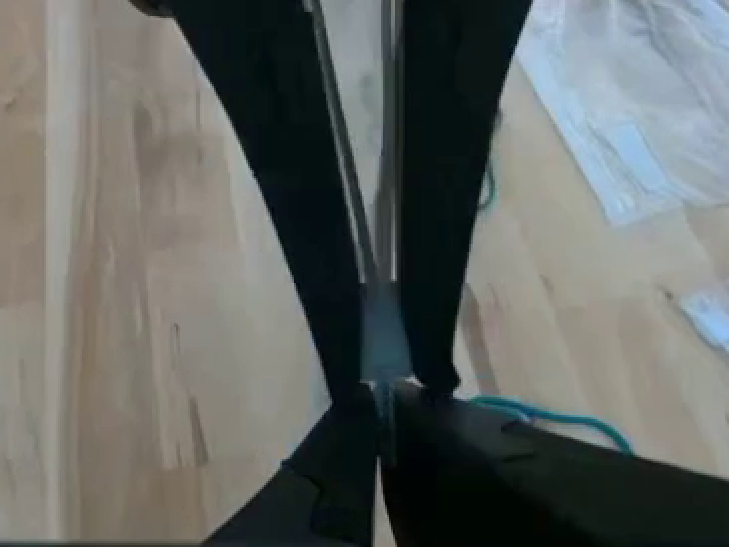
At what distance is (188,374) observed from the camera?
0.264 metres

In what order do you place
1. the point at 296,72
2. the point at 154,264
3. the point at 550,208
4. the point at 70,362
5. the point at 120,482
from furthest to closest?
the point at 550,208 > the point at 154,264 > the point at 70,362 > the point at 120,482 > the point at 296,72

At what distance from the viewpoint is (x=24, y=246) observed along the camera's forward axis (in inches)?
11.18

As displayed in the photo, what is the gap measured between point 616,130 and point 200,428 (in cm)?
26.6

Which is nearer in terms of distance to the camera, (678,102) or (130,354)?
(130,354)

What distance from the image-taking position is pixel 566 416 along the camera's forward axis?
275mm

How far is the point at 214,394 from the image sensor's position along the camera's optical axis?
261mm

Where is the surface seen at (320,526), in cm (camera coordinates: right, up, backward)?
(-0.4, -2.4, -6.0)

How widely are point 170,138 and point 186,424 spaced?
5.89 inches

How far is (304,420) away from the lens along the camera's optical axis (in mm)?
261

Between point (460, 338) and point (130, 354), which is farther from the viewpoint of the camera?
point (460, 338)

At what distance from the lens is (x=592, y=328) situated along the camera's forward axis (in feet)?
0.980

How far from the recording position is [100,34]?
1.161 feet

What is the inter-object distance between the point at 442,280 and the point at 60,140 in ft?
0.949

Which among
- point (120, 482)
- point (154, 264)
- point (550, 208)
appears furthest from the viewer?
point (550, 208)

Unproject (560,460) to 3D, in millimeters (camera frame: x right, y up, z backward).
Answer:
(19, -18, -63)

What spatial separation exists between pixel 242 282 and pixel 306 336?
0.127 ft

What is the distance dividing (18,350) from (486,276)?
209 mm

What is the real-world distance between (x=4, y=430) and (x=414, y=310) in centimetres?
22.3

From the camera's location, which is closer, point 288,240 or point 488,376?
point 288,240

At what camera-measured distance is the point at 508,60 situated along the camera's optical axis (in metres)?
0.081

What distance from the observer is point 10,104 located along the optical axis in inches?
12.71

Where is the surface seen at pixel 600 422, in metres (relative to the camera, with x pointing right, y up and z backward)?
(0.098, -0.062, -0.276)
